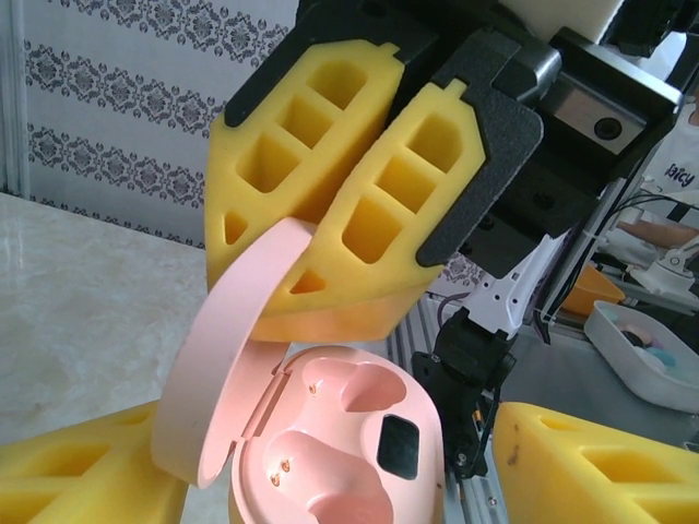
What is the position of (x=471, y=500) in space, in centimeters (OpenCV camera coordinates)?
(13.7, 24.9, 45.2)

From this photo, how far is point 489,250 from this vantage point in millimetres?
138

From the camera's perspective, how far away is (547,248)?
0.438 m

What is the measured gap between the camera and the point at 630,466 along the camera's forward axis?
68 mm

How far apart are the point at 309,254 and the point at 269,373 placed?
0.035 meters

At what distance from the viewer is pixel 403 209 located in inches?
3.29

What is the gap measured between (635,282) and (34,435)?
4.791ft

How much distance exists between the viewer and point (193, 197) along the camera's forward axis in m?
0.784

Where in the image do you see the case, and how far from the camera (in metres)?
(350,448), 0.086 metres

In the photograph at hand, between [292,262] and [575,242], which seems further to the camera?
[575,242]

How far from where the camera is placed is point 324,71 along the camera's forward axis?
0.304ft

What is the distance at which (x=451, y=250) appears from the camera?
8.1 cm

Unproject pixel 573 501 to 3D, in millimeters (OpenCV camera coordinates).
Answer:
(34, 34, 61)

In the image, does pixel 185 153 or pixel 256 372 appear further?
pixel 185 153

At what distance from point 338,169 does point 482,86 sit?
34 mm

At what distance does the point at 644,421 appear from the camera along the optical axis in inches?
26.66

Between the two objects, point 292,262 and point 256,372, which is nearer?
point 292,262

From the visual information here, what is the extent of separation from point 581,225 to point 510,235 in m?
0.707
